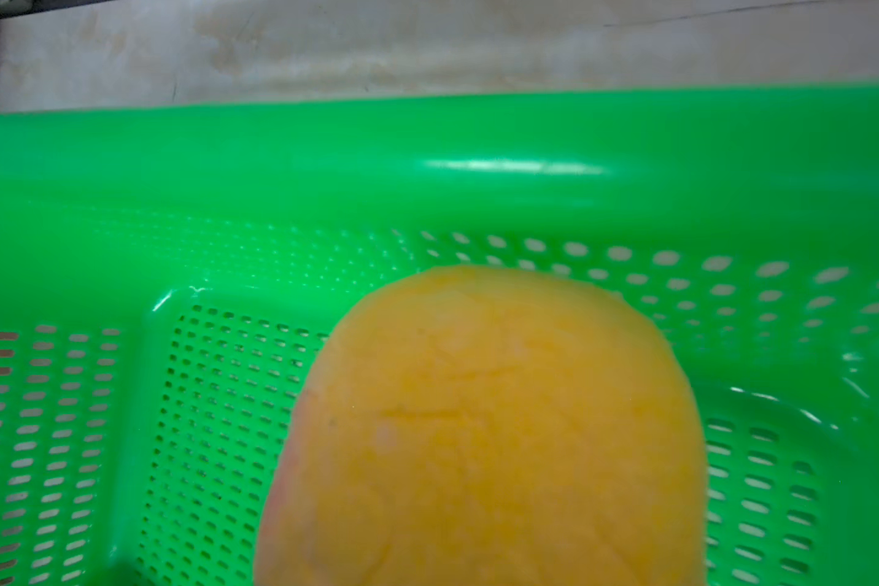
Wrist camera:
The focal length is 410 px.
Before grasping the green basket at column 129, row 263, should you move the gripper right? No
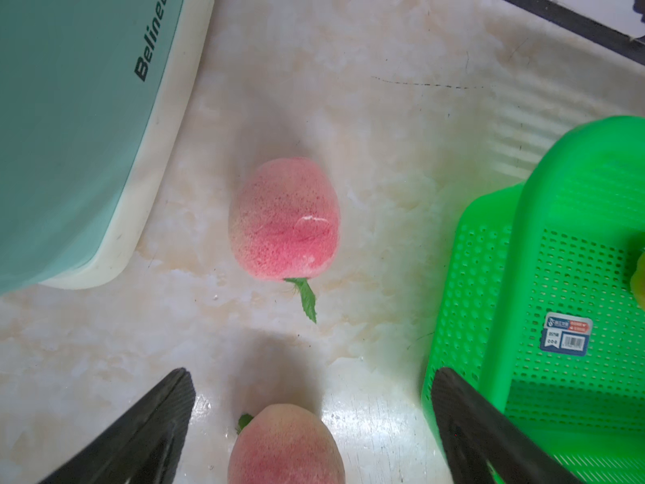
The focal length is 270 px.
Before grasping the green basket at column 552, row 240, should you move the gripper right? Yes
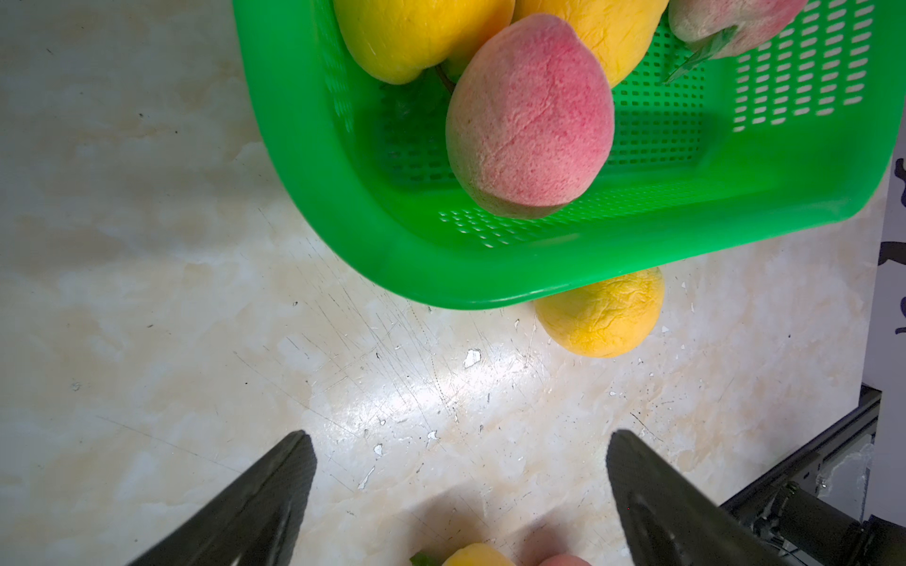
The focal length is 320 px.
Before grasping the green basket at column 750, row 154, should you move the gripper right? Yes
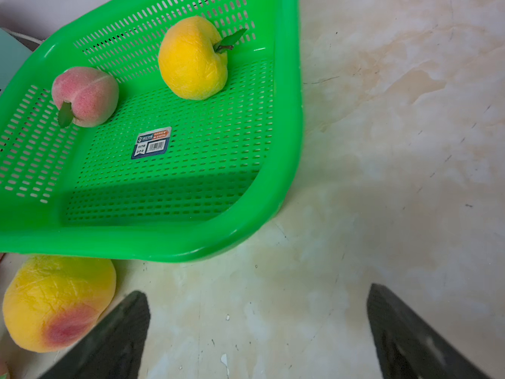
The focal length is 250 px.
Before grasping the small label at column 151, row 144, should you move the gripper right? No
